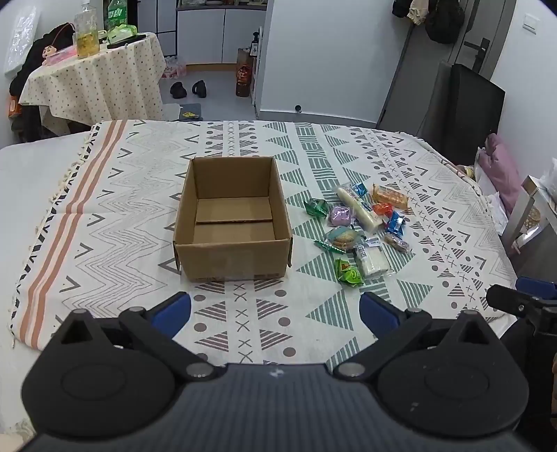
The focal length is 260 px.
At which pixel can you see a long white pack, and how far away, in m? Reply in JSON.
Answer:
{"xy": [359, 209], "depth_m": 0.496}

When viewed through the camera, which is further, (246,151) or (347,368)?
(246,151)

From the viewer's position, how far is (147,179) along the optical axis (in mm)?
529

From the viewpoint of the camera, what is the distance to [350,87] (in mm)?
1520

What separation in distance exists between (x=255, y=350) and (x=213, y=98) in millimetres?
1971

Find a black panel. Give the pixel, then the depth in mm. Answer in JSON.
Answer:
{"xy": [473, 115], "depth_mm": 681}

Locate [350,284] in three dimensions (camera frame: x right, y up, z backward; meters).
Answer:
(0.123, -0.087, -0.407)

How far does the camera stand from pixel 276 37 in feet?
3.959

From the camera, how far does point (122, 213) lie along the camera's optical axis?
1.501 feet

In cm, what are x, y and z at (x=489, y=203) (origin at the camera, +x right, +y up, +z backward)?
(67.9, 9.0, -60.9)

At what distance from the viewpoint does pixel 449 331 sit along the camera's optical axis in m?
0.068

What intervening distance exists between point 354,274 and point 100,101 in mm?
891

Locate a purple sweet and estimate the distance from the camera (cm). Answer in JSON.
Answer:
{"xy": [340, 215], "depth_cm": 48.4}

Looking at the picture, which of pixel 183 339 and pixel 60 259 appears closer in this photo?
pixel 183 339

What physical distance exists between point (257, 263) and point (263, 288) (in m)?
0.056

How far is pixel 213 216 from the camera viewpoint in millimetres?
465

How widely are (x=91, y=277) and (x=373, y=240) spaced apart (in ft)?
1.653

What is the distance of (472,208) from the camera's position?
0.559 meters

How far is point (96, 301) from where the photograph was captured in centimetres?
32.4

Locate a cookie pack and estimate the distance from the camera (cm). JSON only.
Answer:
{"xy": [343, 238], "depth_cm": 43.4}

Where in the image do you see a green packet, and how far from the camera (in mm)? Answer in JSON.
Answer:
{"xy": [348, 273], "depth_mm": 394}

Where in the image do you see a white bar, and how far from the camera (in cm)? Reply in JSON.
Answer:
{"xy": [371, 259], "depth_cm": 41.8}

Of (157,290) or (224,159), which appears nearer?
(157,290)
